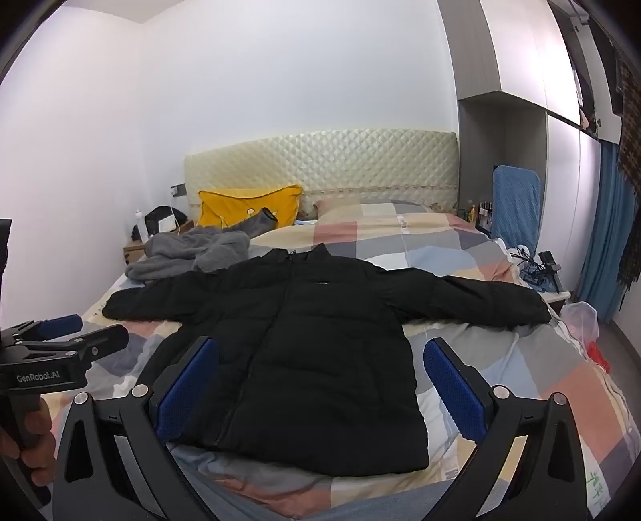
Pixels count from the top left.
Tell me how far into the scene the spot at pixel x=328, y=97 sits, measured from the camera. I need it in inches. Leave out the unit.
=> 47.4
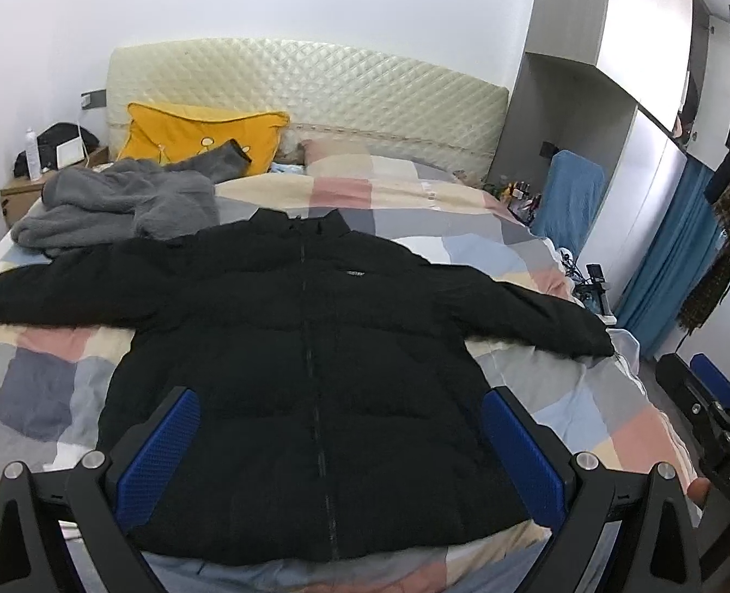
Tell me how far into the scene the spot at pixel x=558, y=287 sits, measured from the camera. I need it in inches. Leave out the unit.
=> 31.8
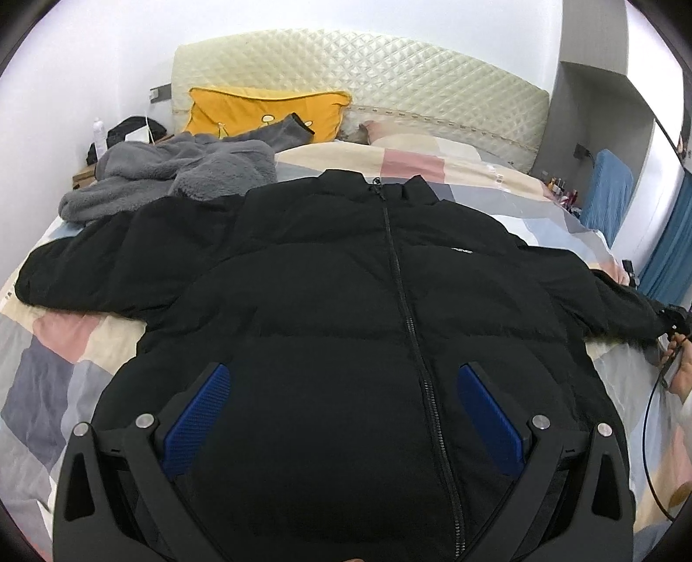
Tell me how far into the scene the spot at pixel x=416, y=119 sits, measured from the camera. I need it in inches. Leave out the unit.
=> 37.2
